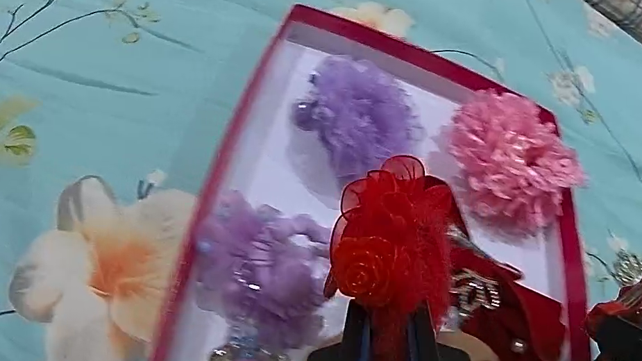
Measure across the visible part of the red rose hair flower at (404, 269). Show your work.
Actual size ≈ 3.4 cm
Endpoints: (331, 266), (449, 271)
Size in pixels = √((449 - 331)² + (271 - 266)²) = 118 px
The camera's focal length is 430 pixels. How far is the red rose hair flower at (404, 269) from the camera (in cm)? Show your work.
Distance = focal length × actual size / size in pixels = 430 × 3.4 / 118 = 12.4 cm
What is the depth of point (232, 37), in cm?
25.0
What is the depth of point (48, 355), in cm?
12.4
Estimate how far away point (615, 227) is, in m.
0.337
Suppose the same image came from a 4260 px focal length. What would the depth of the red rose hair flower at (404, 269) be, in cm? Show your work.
Distance = focal length × actual size / size in pixels = 4260 × 3.4 / 118 = 122.7 cm
